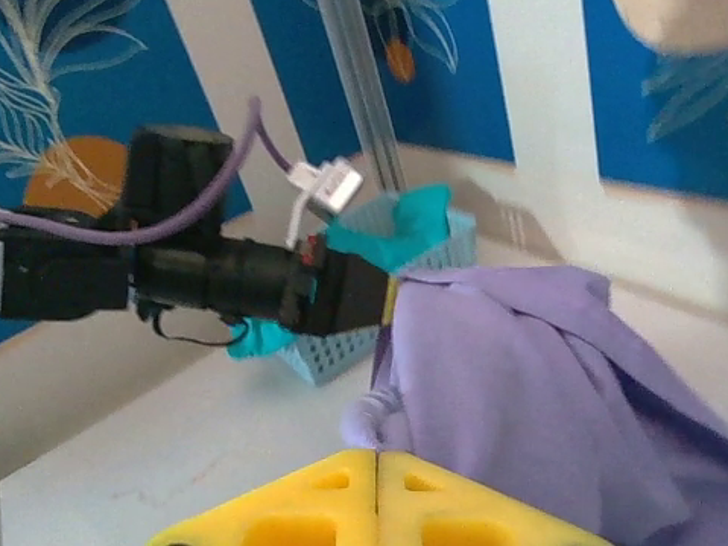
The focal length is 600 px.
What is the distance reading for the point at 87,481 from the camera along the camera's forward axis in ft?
2.206

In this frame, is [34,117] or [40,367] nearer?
[34,117]

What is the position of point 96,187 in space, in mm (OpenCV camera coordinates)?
(-334, -106, 747)

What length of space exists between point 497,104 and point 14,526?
2.381 ft

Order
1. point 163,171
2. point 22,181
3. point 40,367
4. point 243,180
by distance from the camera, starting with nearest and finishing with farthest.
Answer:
1. point 163,171
2. point 22,181
3. point 40,367
4. point 243,180

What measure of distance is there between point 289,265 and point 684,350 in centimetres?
41.4

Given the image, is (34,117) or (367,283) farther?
(34,117)

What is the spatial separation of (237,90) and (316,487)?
0.806 metres

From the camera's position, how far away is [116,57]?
2.357ft

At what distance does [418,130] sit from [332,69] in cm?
15.8

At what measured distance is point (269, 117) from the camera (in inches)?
33.57

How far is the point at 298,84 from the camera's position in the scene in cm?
86.4

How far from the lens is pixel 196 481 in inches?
24.58

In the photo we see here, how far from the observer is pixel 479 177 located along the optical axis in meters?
0.826

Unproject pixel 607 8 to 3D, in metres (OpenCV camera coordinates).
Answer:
(0.227, -0.247, 0.547)

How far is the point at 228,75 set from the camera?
80.3 cm

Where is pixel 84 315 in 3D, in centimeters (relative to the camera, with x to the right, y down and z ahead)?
(-18.2, 2.8, 39.0)

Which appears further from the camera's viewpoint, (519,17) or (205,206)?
(519,17)

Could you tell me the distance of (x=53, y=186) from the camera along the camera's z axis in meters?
0.720

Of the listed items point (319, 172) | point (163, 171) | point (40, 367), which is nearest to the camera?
point (163, 171)

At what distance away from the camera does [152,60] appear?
2.437 feet

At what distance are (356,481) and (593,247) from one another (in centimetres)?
69.7

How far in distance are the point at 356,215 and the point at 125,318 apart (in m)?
0.353
